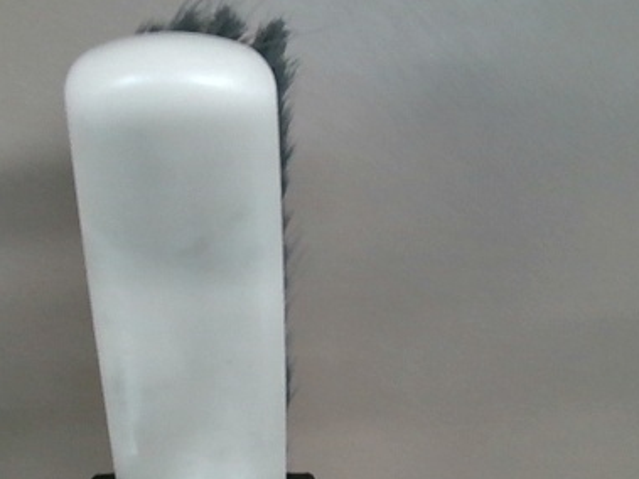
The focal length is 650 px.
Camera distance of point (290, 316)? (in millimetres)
Looks like 206 millimetres.

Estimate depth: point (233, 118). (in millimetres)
I'd say 129 millimetres.

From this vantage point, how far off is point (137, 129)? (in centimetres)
Estimated at 12 centimetres.

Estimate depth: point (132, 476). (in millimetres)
Depth: 140 millimetres.

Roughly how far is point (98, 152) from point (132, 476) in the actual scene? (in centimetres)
About 7 centimetres, straight-line.

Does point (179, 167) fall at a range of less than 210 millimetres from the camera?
yes

